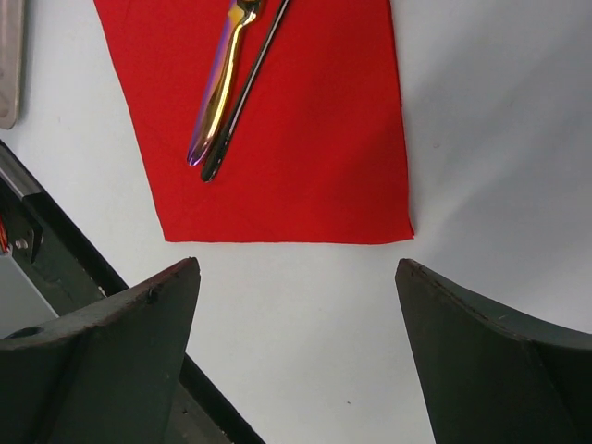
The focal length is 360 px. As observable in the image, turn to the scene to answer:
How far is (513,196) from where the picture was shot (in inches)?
6.32

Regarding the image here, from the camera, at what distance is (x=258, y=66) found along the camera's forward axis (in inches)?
7.96

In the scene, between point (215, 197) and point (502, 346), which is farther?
point (215, 197)

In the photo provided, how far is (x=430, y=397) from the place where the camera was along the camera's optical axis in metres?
0.113

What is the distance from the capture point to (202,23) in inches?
8.40

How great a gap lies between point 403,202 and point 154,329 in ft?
0.432

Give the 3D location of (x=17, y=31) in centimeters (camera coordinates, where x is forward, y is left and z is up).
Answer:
(30.5, 24.0, 16.3)

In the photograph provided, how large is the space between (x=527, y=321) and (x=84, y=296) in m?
0.443

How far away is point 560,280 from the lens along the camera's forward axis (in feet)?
0.531

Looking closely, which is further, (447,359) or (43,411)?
(447,359)

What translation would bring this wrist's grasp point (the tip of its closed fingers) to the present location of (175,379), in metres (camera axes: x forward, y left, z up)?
(-0.027, 0.041, -0.036)

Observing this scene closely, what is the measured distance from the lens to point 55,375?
0.208 ft

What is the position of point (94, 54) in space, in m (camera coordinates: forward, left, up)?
(0.273, 0.157, 0.130)

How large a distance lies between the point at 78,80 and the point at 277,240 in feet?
0.718

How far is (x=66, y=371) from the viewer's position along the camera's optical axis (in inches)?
2.61

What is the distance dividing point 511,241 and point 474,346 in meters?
0.103

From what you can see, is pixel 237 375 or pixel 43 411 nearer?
pixel 43 411

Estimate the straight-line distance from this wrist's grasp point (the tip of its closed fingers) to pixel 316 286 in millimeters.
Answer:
89

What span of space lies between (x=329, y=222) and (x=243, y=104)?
0.088 meters

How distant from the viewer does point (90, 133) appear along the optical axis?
30.9 centimetres

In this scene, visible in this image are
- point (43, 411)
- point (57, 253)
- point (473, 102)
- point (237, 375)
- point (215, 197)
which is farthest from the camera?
point (57, 253)

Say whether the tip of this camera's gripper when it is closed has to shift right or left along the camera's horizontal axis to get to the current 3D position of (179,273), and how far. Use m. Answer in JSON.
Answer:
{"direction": "left", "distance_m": 0.041}

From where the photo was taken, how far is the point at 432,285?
0.365 ft

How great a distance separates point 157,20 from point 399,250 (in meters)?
0.208

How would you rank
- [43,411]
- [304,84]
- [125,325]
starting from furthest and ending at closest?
1. [304,84]
2. [125,325]
3. [43,411]

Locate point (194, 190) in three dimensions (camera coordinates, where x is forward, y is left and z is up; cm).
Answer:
(26.2, 7.6, 2.5)

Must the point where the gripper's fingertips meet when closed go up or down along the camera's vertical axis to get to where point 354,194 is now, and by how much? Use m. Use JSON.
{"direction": "up", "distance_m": 0.033}
